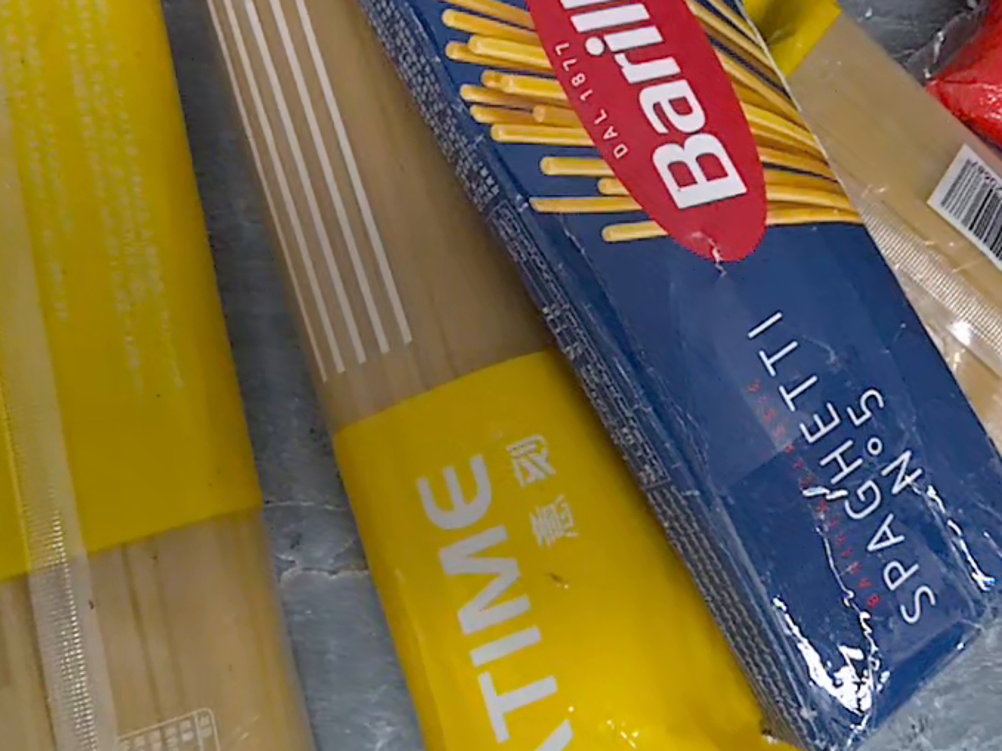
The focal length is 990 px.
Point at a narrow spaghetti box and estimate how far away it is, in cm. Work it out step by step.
Pixel: (619, 139)
Edges: (461, 179), (743, 18)
Span in pixels = √((743 − 461)² + (179 − 18)²) = 325 px
Physical span ≈ 7.0 cm
Depth = focal length × physical span / span in pixels = 990 × 7.0 / 325 = 21.3 cm
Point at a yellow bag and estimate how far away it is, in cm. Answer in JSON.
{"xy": [560, 679], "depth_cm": 20.5}
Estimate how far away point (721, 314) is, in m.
0.20
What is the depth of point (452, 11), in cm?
20.3
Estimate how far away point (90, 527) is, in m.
0.20
